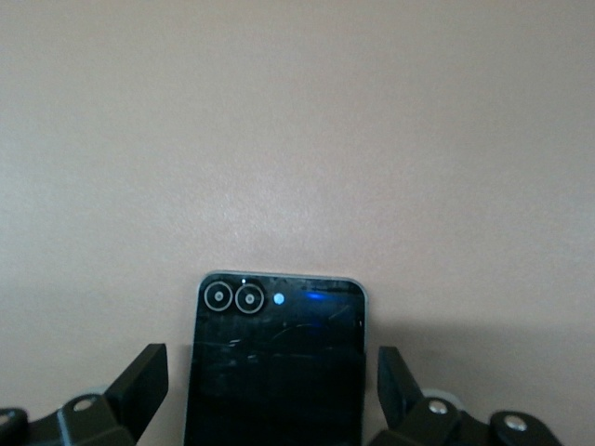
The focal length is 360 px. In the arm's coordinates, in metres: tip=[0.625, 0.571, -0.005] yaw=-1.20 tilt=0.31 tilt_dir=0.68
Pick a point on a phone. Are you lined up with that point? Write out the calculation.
Phone: at (275, 359)
Where the gripper would land: (276, 355)
Gap right in the image ≈ 0.001 m
Gap up in the image ≈ 0.000 m
Image right, in the arm's axes = (cos(yaw), sin(yaw)) = (cos(-1.20), sin(-1.20)) = (0.362, -0.932)
Image up, in the arm's axes = (-sin(yaw), cos(yaw)) = (0.932, 0.362)
Move = gap right × image right + gap up × image up = 0.001 × (0.362, -0.932) + 0.000 × (0.932, 0.362) = (0.000, -0.001) m
New position = tip + move = (0.625, 0.571) + (0.000, -0.001) = (0.625, 0.570) m
Length of the move = √(0.000² + (-0.001)²) = 0.001 m
Lined up (within 0.02 m)? 0.001 < 0.02, so yes
